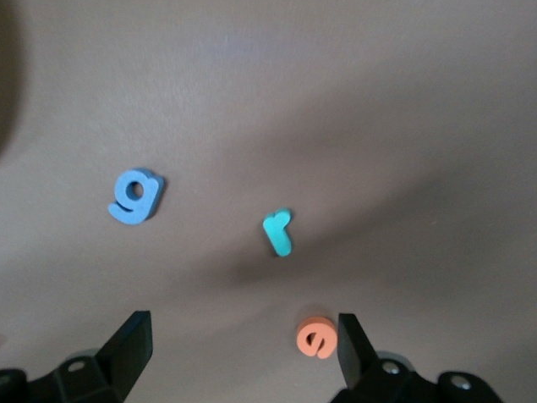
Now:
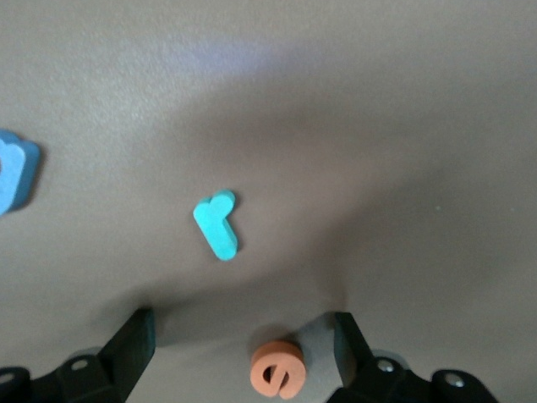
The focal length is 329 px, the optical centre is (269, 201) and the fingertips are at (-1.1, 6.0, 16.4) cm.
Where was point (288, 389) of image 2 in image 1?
[324, 351]
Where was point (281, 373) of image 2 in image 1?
[319, 339]
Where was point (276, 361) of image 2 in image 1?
[316, 329]
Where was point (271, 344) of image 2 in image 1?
[313, 317]
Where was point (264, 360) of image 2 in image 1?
[307, 328]
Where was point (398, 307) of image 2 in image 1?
[405, 294]
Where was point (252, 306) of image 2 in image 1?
[300, 288]
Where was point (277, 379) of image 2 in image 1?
[316, 343]
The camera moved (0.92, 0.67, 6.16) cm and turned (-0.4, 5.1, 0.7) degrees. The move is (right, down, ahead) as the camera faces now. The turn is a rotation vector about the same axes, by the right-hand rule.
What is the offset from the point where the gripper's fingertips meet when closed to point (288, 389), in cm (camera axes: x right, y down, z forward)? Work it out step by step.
In image 1: (324, 351)
Lens distortion: small
Without the rotation = (324, 351) rotated by (0.4, -5.1, -0.7) degrees = (296, 346)
Parallax in y = 346 - 389 = -43 px
Pixels from centre = 346 - 201 = 145 px
Depth = (focal length · move down - pixels from centre · move ahead) / parallax = (329 · 0.67 - 145 · 6.16) / (-43) = (220.43 - 893.2) / (-43) = -672.77 / (-43) = 15.6 cm
Right of the camera = (x - centre x) · depth / focal length = (288 - 269) · 15.6 / 329 = 0.9 cm
Down from the camera = (y - centre y) · depth / focal length = (389 - 201) · 15.6 / 329 = 8.9 cm
Offset = (right, down, depth) - fingertips = (0.9, 8.9, 15.6) - (-1.1, 6.0, 16.4) = (2.0, 2.9, -0.8) cm
Would the fingertips close on that exact spot? no
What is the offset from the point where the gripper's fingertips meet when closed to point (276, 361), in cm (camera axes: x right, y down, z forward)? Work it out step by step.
In image 1: (316, 329)
Lens distortion: small
Without the rotation = (316, 329) rotated by (0.4, -5.1, -0.7) degrees = (288, 325)
Parallax in y = 325 - 361 = -36 px
Pixels from centre = 325 - 201 = 124 px
Depth = (focal length · move down - pixels from centre · move ahead) / parallax = (329 · 0.67 - 124 · 6.16) / (-36) = (220.43 - 763.84) / (-36) = -543.41 / (-36) = 15.1 cm
Right of the camera = (x - centre x) · depth / focal length = (276 - 269) · 15.1 / 329 = 0.3 cm
Down from the camera = (y - centre y) · depth / focal length = (361 - 201) · 15.1 / 329 = 7.3 cm
Offset = (right, down, depth) - fingertips = (0.3, 7.3, 15.1) - (-1.1, 6.0, 16.4) = (1.4, 1.3, -1.3) cm
Would the fingertips close on that exact spot? maybe
